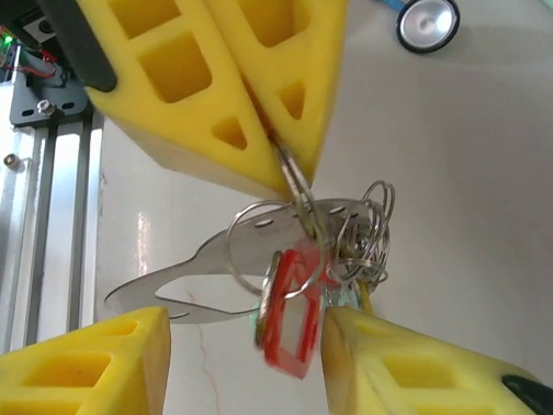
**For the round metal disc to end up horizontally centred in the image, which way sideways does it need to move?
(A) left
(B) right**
A

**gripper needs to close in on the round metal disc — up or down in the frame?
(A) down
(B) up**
B

